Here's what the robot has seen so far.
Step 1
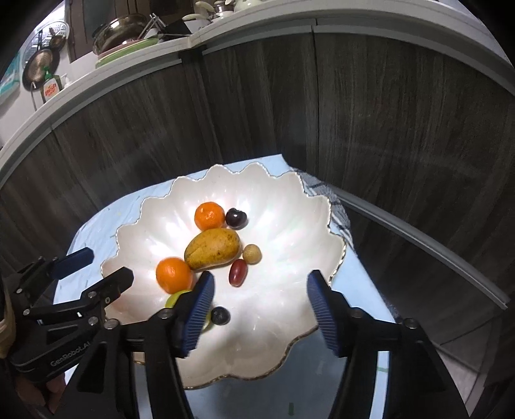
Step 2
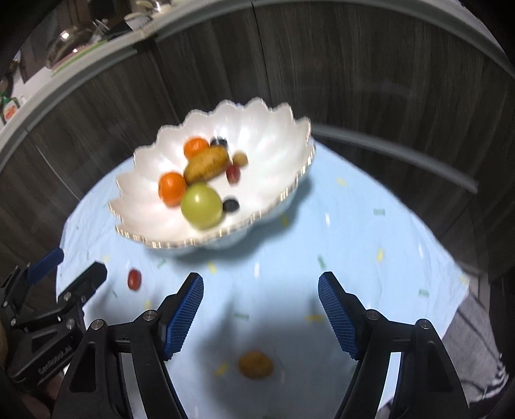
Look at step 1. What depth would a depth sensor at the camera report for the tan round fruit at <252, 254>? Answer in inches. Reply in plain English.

I'd say 9.0 inches.

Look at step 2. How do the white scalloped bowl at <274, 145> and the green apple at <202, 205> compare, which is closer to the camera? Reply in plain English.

The green apple, I think.

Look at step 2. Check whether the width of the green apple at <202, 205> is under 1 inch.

No

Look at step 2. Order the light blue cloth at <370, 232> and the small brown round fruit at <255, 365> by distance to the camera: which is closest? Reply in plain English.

The small brown round fruit, by the look of it.

